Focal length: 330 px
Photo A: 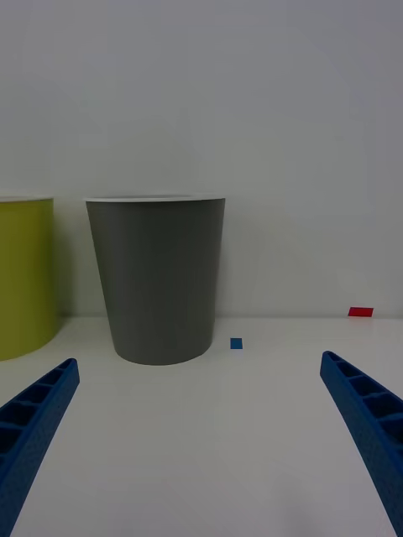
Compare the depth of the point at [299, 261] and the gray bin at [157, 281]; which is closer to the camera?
The gray bin at [157, 281]
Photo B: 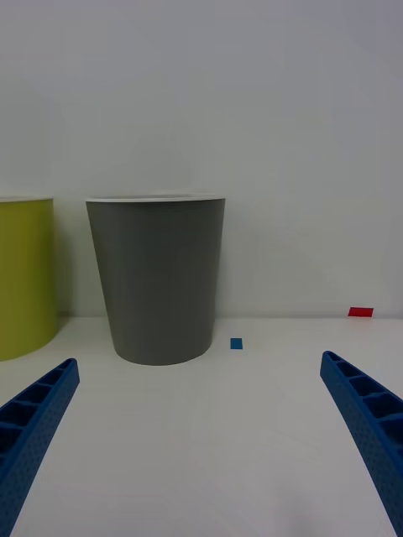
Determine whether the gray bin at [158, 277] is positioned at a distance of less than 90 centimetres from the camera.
Yes
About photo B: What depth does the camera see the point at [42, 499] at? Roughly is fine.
Approximately 26 centimetres
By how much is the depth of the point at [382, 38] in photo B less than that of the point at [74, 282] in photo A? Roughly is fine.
13 centimetres
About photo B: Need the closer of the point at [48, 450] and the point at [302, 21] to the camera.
The point at [48, 450]
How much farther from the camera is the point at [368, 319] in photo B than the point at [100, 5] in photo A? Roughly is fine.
12 centimetres
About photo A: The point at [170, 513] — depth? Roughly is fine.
Approximately 25 centimetres
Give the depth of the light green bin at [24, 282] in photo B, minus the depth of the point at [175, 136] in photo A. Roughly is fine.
-7 centimetres
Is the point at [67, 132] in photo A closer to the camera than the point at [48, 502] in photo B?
No
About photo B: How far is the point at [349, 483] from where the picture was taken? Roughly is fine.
Approximately 28 centimetres
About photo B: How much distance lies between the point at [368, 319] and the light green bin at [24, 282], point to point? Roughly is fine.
Approximately 58 centimetres
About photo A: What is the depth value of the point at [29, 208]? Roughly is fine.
Approximately 44 centimetres
